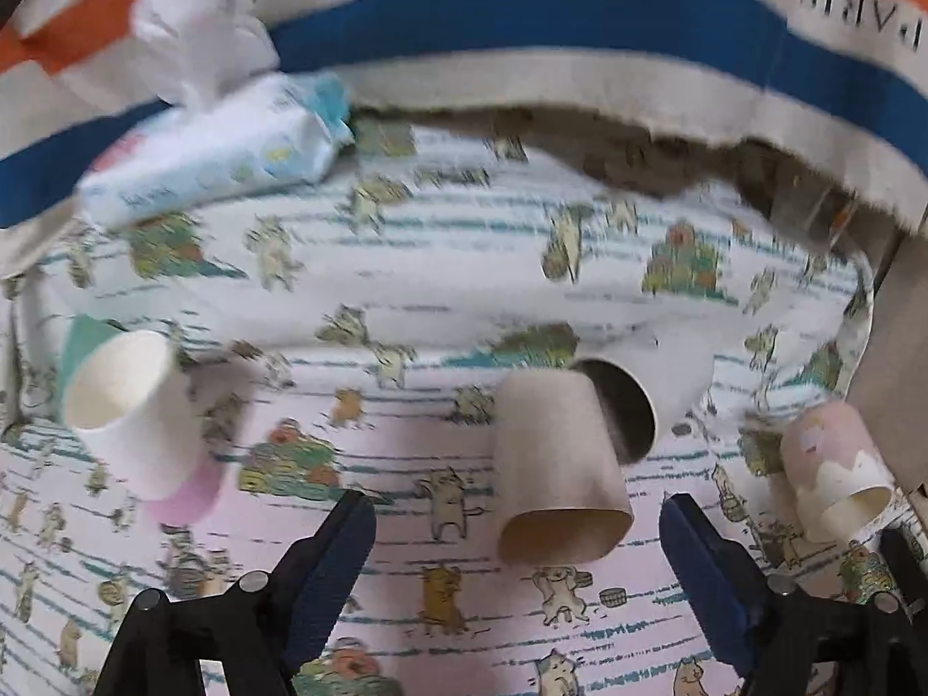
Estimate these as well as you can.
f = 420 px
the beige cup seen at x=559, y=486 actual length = 11.8 cm.
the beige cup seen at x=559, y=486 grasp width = 6.4 cm.
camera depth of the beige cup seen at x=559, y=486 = 19.2 cm.
